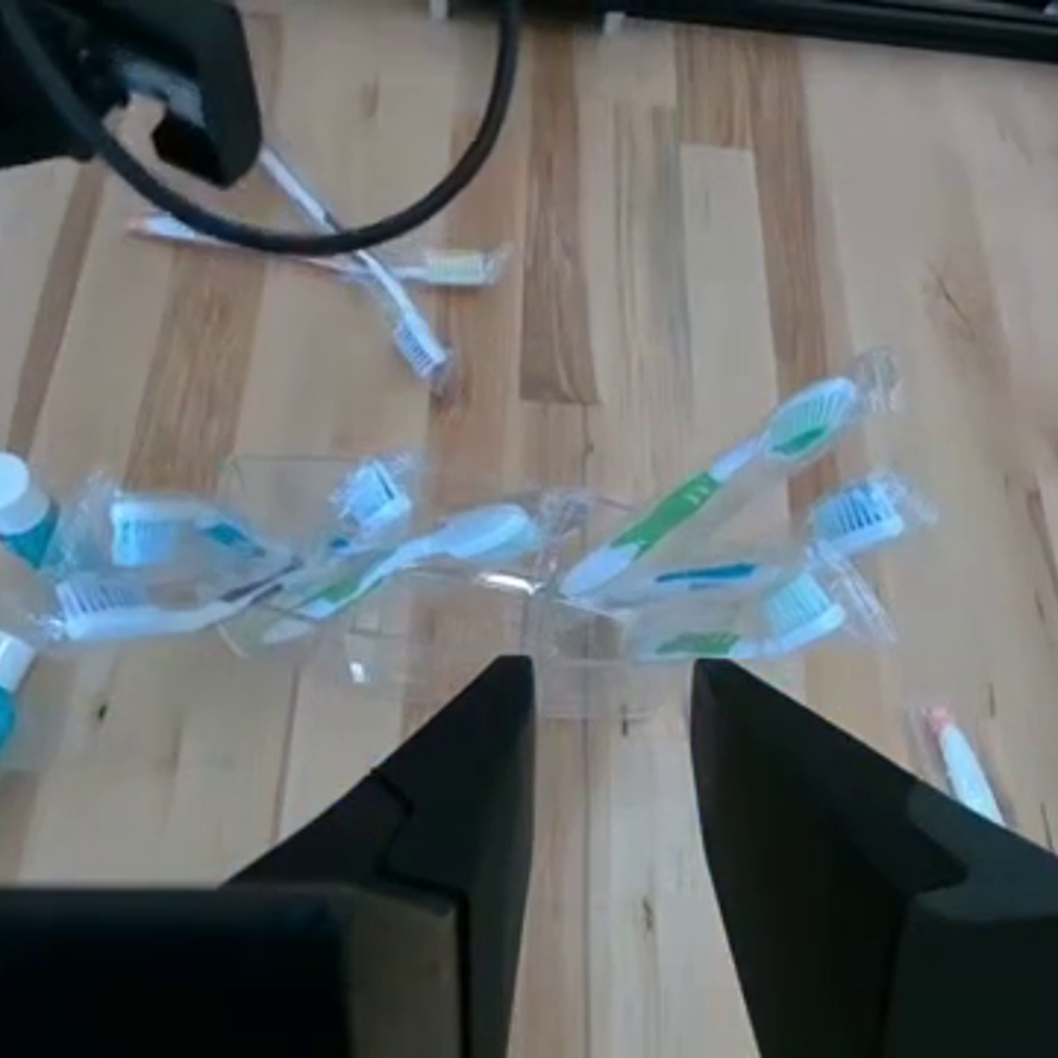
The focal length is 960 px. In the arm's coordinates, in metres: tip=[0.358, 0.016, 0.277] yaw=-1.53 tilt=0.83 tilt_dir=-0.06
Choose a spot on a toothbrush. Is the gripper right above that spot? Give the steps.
Toothbrush: at (806, 424)
Going straight down, the gripper lands at: (472, 919)
Offset right in the picture ≈ 0.081 m
Offset up in the picture ≈ 0.115 m
Picture right, in the arm's axes = (cos(yaw), sin(yaw)) = (cos(-1.53), sin(-1.53)) = (0.041, -0.999)
Picture up, in the arm's axes = (-sin(yaw), cos(yaw)) = (0.999, 0.041)
Move = offset right × picture right + offset up × picture up = 0.081 × (0.041, -0.999) + 0.115 × (0.999, 0.041) = (0.118, -0.076) m
New position = tip + move = (0.358, 0.016) + (0.118, -0.076) = (0.476, -0.060) m
Distance to move = √(0.118² + (-0.076)²) = 0.140 m
Lined up (within 0.02 m)? 0.140 ≥ 0.02, so no
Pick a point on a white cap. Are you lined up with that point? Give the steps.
White cap: at (4, 498)
Going straight down, the gripper lands at: (472, 919)
Offset right in the picture ≈ -0.167 m
Offset up in the picture ≈ 0.123 m
Picture right, in the arm's axes = (cos(yaw), sin(yaw)) = (cos(-1.53), sin(-1.53)) = (0.041, -0.999)
Picture up, in the arm's axes = (-sin(yaw), cos(yaw)) = (0.999, 0.041)
Move = offset right × picture right + offset up × picture up = -0.167 × (0.041, -0.999) + 0.123 × (0.999, 0.041) = (0.116, 0.172) m
New position = tip + move = (0.358, 0.016) + (0.116, 0.172) = (0.474, 0.188) m
Distance to move = √(0.116² + 0.172²) = 0.207 m
Lined up (within 0.02 m)? 0.207 ≥ 0.02, so no
